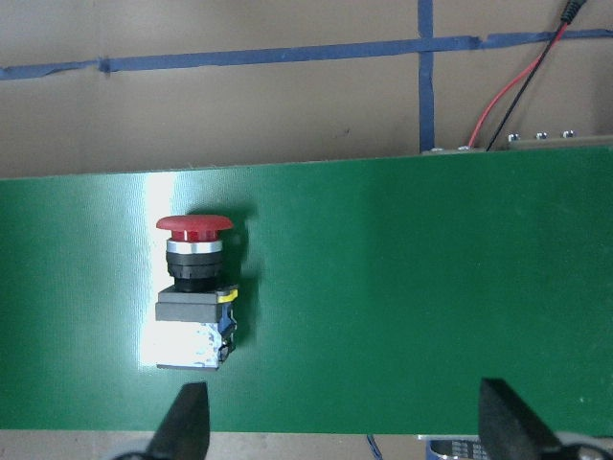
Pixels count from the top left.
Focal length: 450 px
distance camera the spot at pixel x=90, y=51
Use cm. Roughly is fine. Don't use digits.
Thirty-four centimetres
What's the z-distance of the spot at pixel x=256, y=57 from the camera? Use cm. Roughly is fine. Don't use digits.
Thirty-two centimetres
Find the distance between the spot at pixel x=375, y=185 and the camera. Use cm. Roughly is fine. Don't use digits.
Twenty-four centimetres
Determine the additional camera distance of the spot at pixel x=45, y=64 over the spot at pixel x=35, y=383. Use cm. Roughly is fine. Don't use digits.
Seven centimetres
